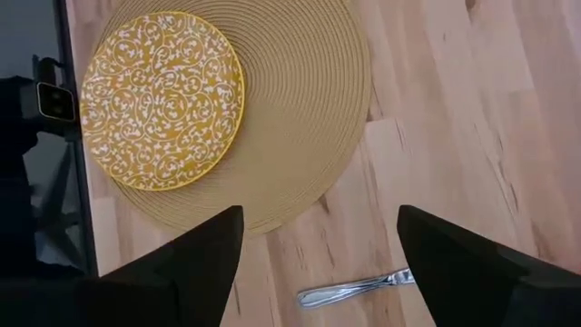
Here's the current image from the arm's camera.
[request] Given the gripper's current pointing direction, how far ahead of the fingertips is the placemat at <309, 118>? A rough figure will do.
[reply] 9 in
